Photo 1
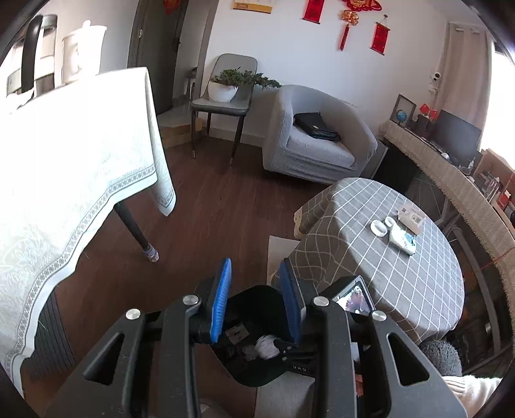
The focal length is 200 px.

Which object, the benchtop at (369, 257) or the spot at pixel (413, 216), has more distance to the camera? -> the spot at pixel (413, 216)
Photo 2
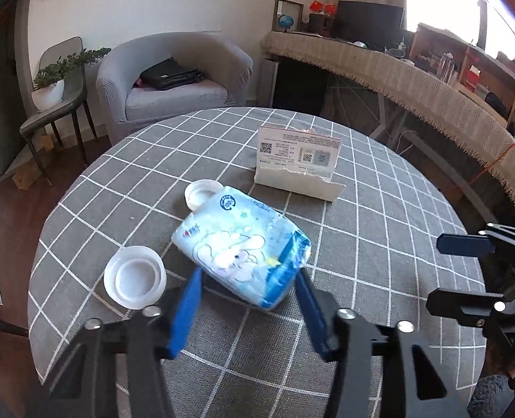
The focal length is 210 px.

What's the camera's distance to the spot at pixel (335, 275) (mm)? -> ~136 mm
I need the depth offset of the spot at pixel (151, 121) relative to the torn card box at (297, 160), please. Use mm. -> ~609 mm
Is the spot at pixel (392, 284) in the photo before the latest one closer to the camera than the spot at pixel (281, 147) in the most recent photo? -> no
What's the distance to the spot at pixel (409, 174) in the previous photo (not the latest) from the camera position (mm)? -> ~1454 mm
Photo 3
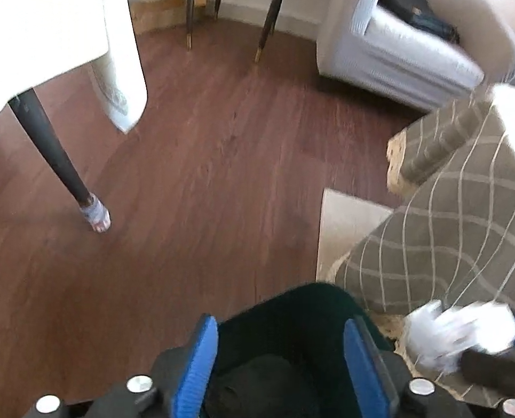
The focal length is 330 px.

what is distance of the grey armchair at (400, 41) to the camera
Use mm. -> ~900 mm
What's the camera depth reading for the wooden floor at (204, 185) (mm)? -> ~808 mm
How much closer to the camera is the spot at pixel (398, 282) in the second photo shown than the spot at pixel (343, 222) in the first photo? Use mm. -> 221 mm
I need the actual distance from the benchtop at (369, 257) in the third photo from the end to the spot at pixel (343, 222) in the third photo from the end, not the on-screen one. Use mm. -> ~87 mm
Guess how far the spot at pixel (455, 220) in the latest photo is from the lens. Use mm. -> ~268 mm
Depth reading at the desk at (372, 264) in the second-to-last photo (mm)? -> ~144 mm
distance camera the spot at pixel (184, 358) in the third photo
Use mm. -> ~92 mm
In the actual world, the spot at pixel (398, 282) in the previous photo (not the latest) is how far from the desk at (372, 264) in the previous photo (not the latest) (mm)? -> ~28 mm
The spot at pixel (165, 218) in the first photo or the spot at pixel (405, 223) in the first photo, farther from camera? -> the spot at pixel (165, 218) in the first photo
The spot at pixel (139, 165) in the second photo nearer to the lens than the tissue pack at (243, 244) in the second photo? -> no
